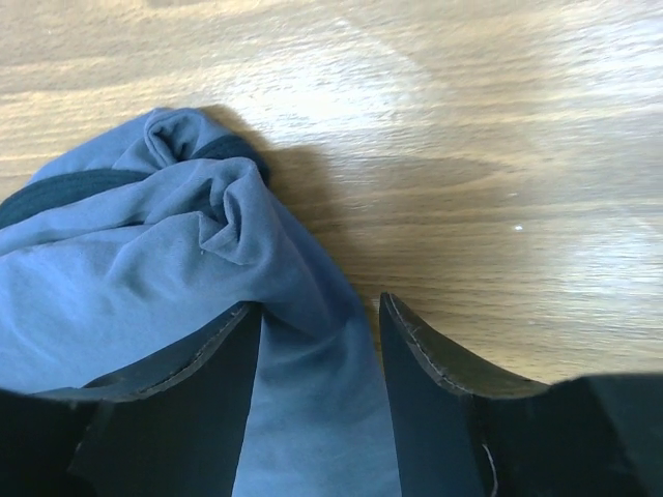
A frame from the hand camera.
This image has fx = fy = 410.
Operator: Between the point at (207,460) and the point at (328,93), which is further from where the shot was taken?
Robot: the point at (328,93)
Operator: How long would a straight line from the point at (207,460) to the point at (271,293) be? A rough figure will do. Spell it out.
Robot: six centimetres
Operator: Is it the point at (271,293) or the point at (229,388) that's closer to the camera?
Robot: the point at (229,388)
Operator: what is distance of the point at (242,96) to the camera
A rough figure will do. Spell it out.
Robot: fifteen centimetres
Operator: The point at (45,364) nearer to the lens than the point at (134,116)?
Robot: no
Operator: Length of the straight line joining the point at (134,116) and the point at (328,93)? A rough figure will do. Spell it out.
Robot: eight centimetres
Operator: How far apart, point to point, are the point at (45,364) and the point at (242,96)? A rough figure will do. Spell it out.
Robot: sixteen centimetres
